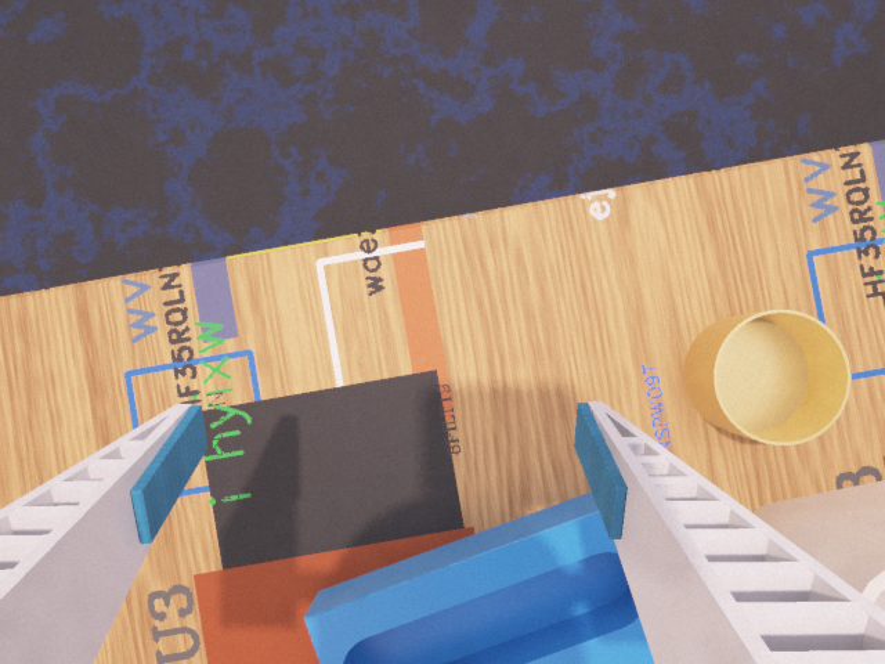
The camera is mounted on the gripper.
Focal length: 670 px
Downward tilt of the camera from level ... 88°
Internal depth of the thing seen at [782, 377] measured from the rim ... 2.5cm
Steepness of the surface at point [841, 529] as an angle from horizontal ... 90°
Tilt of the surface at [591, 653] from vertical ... 90°
